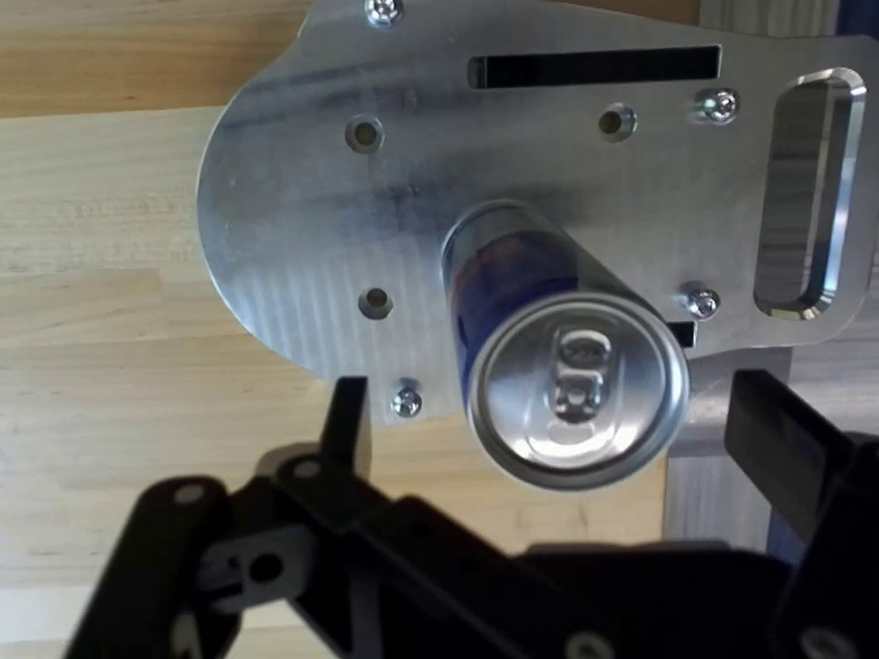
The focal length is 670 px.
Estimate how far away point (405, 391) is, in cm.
29.8
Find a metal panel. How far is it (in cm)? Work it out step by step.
Position in the image: (380, 220)
Endpoints: (199, 210), (878, 210)
Size in pixels = 878 - 199 = 679 px
True size ≈ 27.9 cm
Depth = focal length · true size / size in pixels = 670 · 27.9 / 679 = 27.5 cm
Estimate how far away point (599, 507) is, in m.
0.336
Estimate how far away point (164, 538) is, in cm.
9.8
